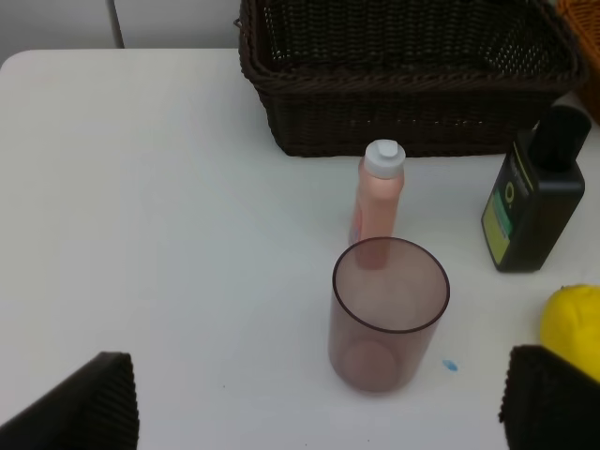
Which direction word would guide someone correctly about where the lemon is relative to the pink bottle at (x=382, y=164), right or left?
Right.
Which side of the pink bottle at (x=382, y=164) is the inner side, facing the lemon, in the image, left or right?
Right.
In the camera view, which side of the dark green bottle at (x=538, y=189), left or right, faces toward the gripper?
Left.
